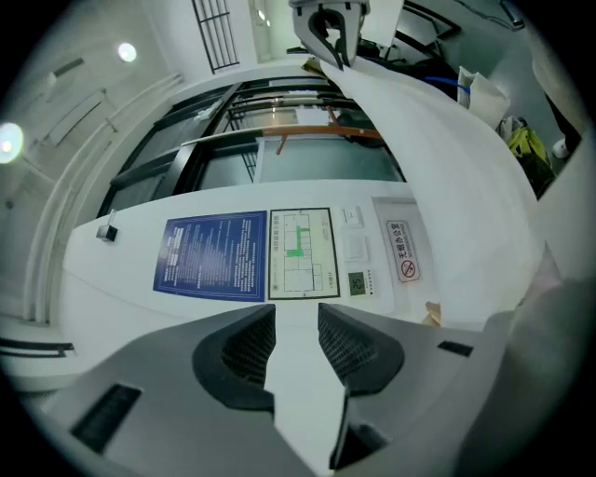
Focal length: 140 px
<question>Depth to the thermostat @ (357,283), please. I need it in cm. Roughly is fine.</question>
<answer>approx. 40 cm</answer>
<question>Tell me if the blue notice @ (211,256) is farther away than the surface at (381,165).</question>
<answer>no</answer>
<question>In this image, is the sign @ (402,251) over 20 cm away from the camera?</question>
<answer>yes</answer>
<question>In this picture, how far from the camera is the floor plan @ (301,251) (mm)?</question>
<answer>approx. 435 mm</answer>
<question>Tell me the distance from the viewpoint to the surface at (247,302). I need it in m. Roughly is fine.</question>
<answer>approx. 0.38 m</answer>
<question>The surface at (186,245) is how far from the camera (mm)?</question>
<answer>approx. 437 mm</answer>
